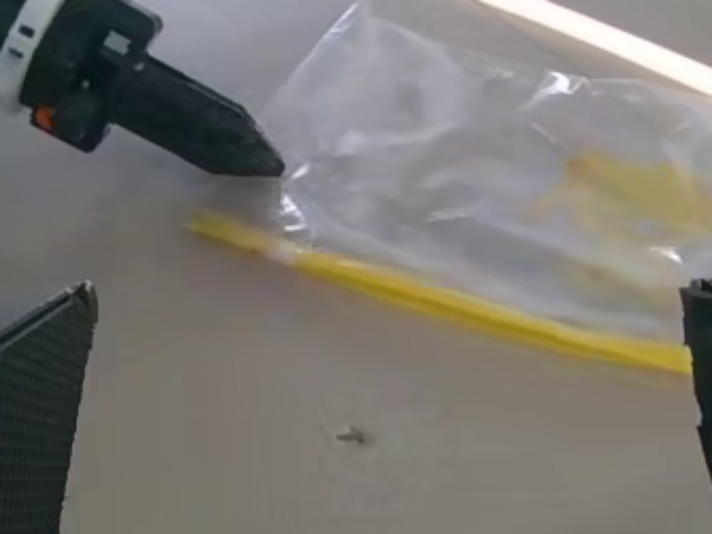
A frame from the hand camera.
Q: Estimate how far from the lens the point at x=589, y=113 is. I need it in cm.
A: 40.1 centimeters
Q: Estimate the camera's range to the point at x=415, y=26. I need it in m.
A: 0.456 meters
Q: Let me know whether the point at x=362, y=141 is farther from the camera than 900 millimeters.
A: no
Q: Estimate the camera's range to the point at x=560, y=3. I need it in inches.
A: 19.2 inches
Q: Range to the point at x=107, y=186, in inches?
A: 13.5 inches
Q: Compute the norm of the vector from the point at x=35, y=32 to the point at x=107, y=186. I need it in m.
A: 0.069 meters
